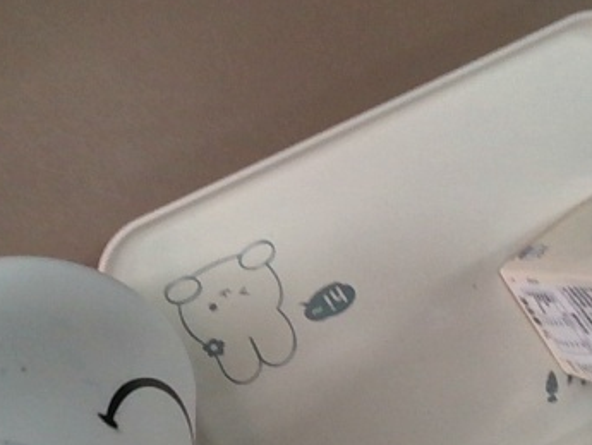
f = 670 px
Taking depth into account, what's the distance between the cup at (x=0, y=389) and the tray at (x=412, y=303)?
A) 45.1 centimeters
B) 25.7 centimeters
B
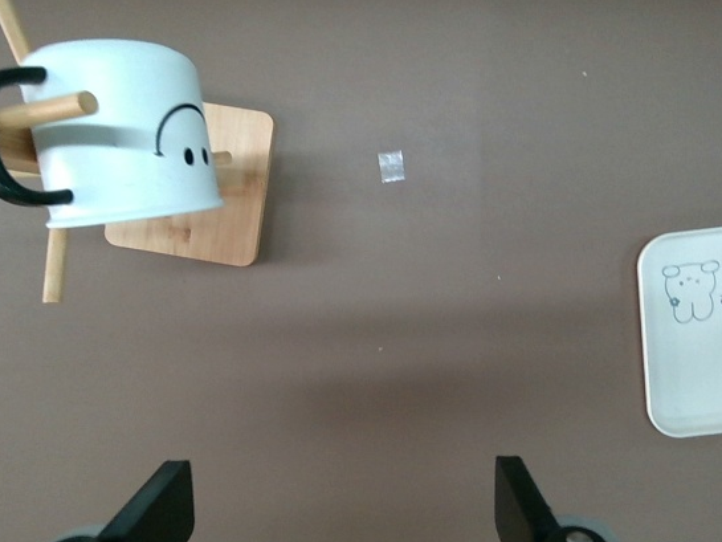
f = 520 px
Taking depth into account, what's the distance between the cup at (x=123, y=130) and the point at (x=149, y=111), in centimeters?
1.6 centimeters
